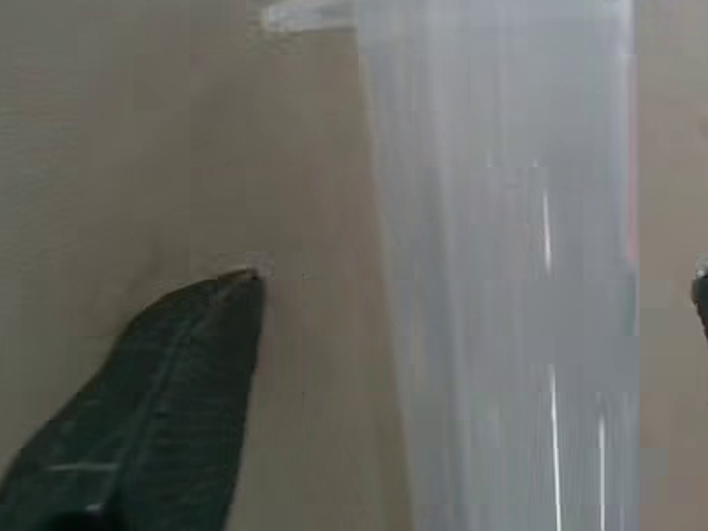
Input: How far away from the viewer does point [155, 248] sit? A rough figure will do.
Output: 4 inches
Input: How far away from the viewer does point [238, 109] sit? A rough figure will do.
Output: 4 inches
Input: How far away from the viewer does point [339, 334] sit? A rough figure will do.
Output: 4 inches
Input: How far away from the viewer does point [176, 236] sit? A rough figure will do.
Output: 4 inches
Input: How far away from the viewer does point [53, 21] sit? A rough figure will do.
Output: 3 inches
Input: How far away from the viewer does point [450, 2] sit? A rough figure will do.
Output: 3 inches
